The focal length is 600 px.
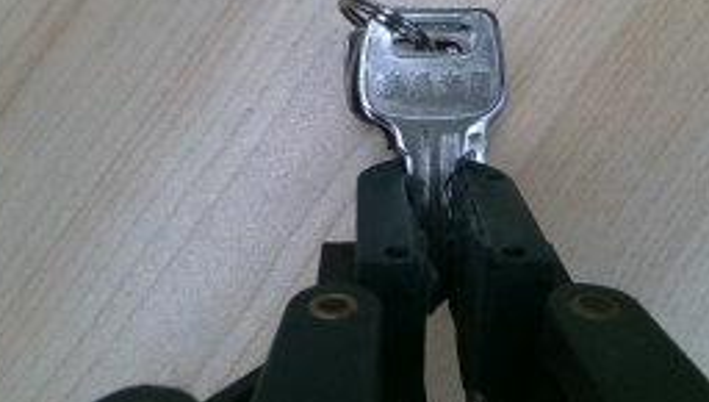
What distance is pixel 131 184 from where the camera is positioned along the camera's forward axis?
12.7 centimetres

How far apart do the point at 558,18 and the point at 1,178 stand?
12.2cm

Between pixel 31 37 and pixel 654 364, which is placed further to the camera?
pixel 31 37

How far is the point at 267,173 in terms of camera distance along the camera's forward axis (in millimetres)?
125

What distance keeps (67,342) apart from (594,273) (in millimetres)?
110

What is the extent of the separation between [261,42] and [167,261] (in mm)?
50

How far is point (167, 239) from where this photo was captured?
0.417 feet

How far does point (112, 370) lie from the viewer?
0.421 ft

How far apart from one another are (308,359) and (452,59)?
0.179 feet

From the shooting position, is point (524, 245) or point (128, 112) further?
point (128, 112)

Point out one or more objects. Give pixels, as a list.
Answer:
- small ring (358, 9)

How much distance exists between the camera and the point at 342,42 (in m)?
0.124

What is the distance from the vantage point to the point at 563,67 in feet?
0.397

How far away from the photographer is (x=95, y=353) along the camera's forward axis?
128 mm

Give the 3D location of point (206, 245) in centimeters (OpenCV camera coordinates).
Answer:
(-3.1, 0.9, 12.7)

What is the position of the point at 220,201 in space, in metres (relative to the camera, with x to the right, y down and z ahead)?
(-0.028, 0.000, 0.126)

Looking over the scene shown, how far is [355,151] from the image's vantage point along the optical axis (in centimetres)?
12.4
